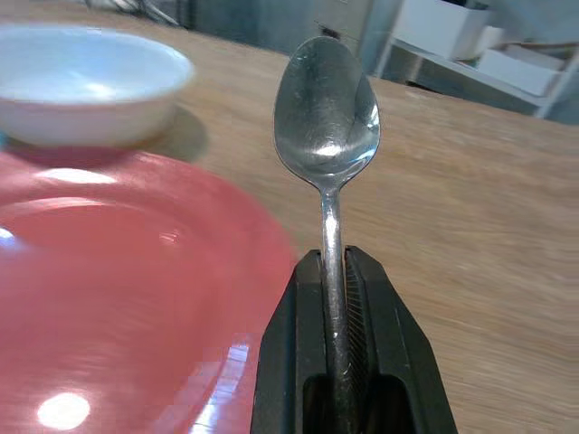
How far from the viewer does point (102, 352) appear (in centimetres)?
13.9

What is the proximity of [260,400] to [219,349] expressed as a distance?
8.4 cm

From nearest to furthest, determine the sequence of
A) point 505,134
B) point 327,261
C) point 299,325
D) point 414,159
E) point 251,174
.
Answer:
point 299,325
point 327,261
point 251,174
point 414,159
point 505,134

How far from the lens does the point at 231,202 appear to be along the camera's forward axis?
19.9 centimetres

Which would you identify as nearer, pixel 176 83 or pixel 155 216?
pixel 155 216

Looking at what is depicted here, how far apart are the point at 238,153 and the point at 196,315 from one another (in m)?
0.15

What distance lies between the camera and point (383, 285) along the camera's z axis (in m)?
0.08

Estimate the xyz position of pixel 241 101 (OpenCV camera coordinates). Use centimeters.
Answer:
(-4.8, -10.7, 35.7)

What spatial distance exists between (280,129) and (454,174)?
23.8 centimetres

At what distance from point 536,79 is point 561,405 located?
1.05 metres

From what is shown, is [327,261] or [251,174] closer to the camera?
[327,261]

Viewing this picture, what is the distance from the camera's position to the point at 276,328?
7.4cm

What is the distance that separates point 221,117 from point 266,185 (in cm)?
10.9

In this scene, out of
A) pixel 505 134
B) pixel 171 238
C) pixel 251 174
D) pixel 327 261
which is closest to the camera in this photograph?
pixel 327 261

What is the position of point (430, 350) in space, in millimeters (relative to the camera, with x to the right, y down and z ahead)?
(27, 27, 72)

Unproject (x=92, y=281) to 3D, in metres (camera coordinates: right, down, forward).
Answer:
(-0.087, 0.031, 0.162)

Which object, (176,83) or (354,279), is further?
(176,83)

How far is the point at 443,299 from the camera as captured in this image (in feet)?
0.63

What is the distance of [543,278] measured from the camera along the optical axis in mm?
220

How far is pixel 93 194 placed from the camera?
0.20m

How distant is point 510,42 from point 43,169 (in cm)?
126.6

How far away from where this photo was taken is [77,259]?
0.555ft

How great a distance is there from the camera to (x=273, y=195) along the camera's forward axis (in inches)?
9.25
